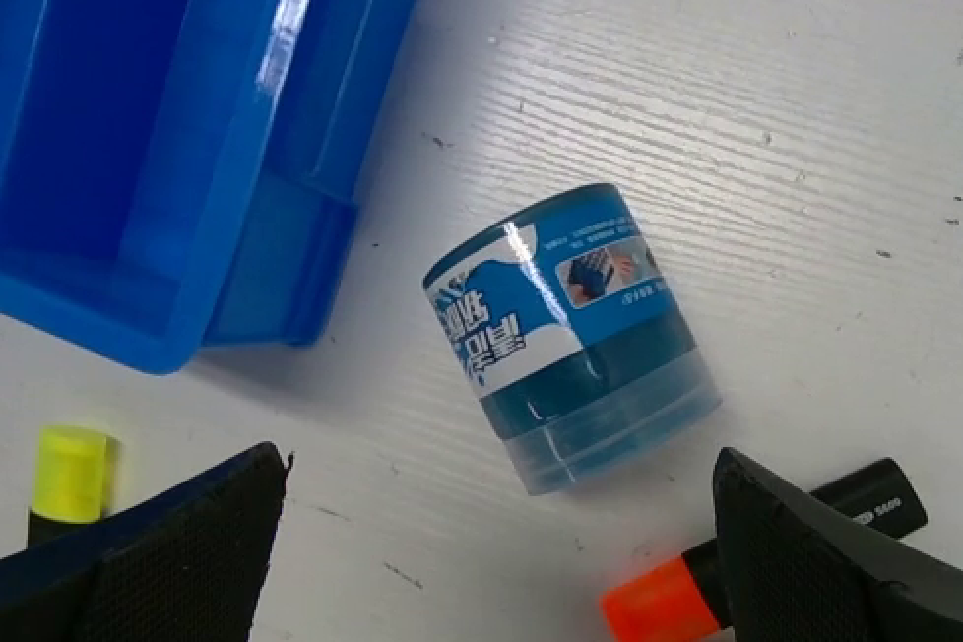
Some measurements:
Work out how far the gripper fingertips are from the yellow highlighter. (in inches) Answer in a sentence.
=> It measures 8.4 inches.
